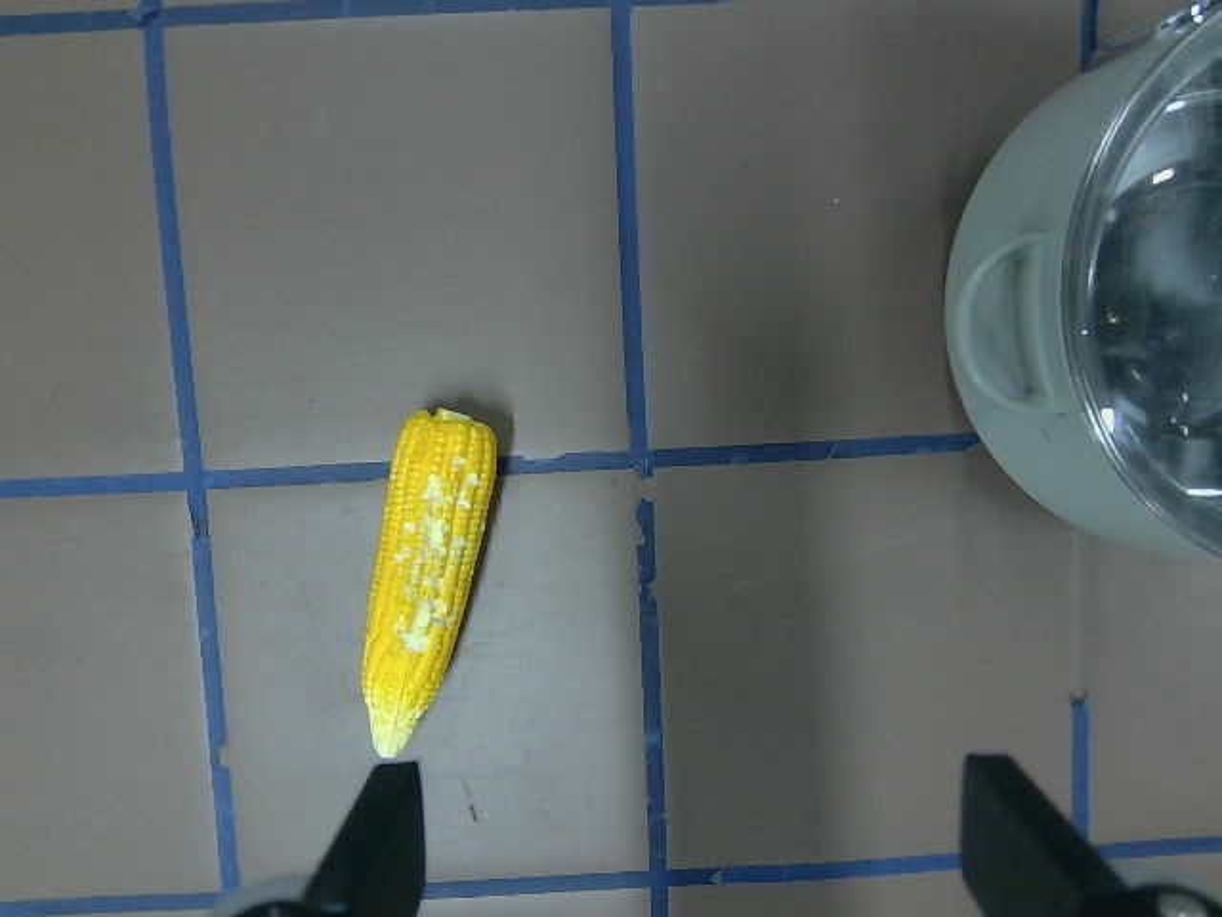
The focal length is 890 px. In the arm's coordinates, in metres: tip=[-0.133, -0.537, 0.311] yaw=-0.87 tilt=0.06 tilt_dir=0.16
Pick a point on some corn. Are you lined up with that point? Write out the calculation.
Corn: pixel (443, 469)
Where the gripper would land: (625, 532)
Gap right in the picture ≈ -0.088 m
Gap up in the picture ≈ 0.039 m
Picture right, in the arm's axes = (cos(yaw), sin(yaw)) = (cos(-0.87), sin(-0.87)) = (0.645, -0.764)
Picture up, in the arm's axes = (-sin(yaw), cos(yaw)) = (0.764, 0.645)
Move = gap right × picture right + gap up × picture up = -0.088 × (0.645, -0.764) + 0.039 × (0.764, 0.645) = (-0.027, 0.092) m
Target = tip + move = (-0.133, -0.537) + (-0.027, 0.092) = (-0.160, -0.445) m
Distance to move = √((-0.027)² + 0.092²) = 0.096 m
Lined up (within 0.02 m)? 0.096 ≥ 0.02, so no
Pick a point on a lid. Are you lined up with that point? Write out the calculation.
Lid: pixel (1142, 256)
Where the gripper would land: (625, 532)
Gap right in the picture ≈ 0.251 m
Gap up in the picture ≈ 0.136 m
Picture right, in the arm's axes = (cos(yaw), sin(yaw)) = (cos(-0.87), sin(-0.87)) = (0.645, -0.764)
Picture up, in the arm's axes = (-sin(yaw), cos(yaw)) = (0.764, 0.645)
Move = gap right × picture right + gap up × picture up = 0.251 × (0.645, -0.764) + 0.136 × (0.764, 0.645) = (0.266, -0.104) m
Target = tip + move = (-0.133, -0.537) + (0.266, -0.104) = (0.133, -0.641) m
Distance to move = √(0.266² + (-0.104)²) = 0.286 m
Lined up (within 0.02 m)? 0.286 ≥ 0.02, so no
